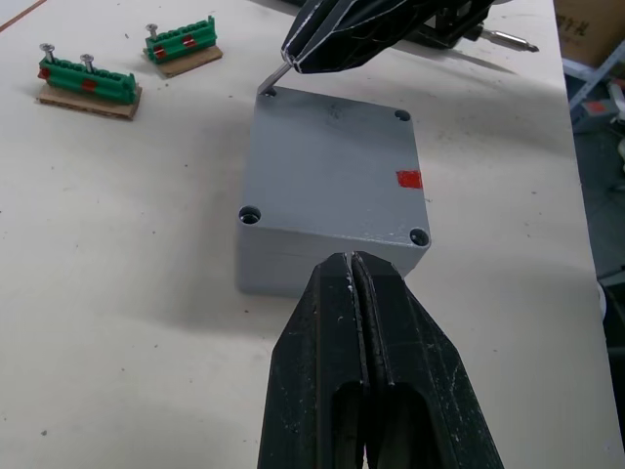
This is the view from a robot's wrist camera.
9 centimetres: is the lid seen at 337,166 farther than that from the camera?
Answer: Yes.
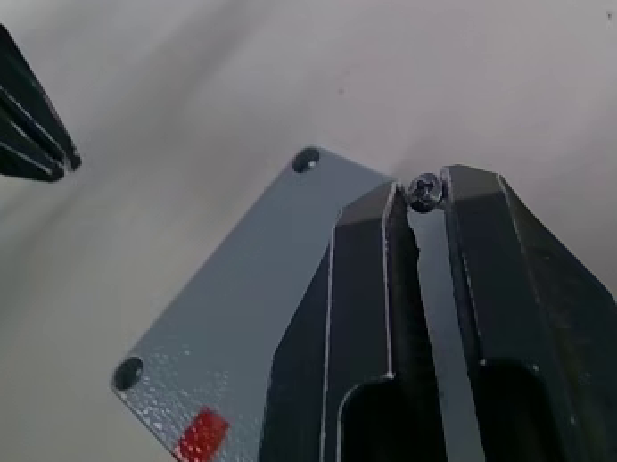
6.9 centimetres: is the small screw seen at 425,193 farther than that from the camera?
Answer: Yes.
